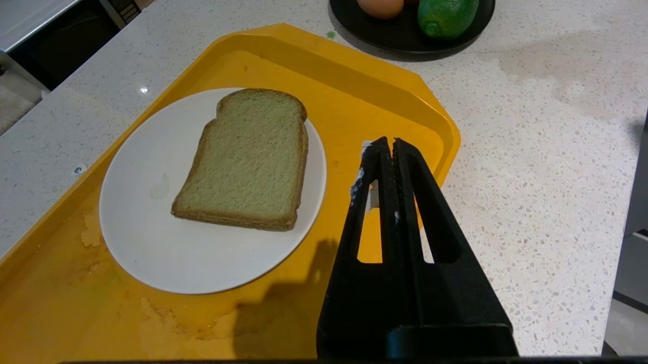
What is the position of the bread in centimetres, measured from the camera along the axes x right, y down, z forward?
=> [-10.3, 1.9, 32.1]
